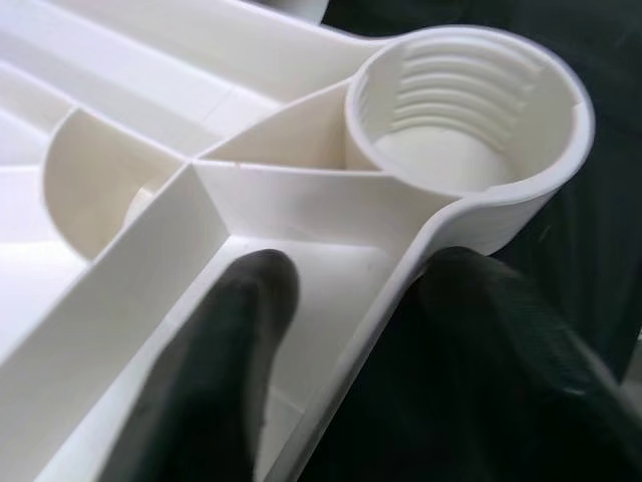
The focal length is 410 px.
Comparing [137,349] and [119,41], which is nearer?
[137,349]

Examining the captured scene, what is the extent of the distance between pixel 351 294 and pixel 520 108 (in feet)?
0.252

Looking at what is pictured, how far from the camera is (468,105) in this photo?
0.128 meters

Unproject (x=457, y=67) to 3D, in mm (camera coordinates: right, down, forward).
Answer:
(37, -49, 115)

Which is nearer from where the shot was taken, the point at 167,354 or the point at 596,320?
the point at 167,354

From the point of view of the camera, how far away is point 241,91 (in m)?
0.165

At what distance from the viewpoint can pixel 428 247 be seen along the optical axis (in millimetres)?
84

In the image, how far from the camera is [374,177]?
0.096m

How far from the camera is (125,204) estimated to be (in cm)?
12.7

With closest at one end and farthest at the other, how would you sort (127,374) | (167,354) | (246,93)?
(167,354)
(127,374)
(246,93)

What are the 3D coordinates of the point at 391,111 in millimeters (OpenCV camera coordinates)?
(20, -40, 129)

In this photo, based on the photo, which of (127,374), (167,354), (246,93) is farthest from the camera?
(246,93)

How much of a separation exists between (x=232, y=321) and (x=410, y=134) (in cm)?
9.7

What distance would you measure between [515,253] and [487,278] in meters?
0.058

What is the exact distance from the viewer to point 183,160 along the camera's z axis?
0.120 m

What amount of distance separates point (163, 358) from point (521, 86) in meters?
0.118

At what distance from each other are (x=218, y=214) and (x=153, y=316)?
0.112ft

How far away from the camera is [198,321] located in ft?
0.209

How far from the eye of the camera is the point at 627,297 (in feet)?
0.419

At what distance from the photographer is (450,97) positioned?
12.8cm

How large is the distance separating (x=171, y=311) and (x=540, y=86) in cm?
12.3

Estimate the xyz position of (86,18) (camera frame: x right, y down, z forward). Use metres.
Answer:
(-0.109, -0.100, 0.183)

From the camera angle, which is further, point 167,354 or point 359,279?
point 359,279
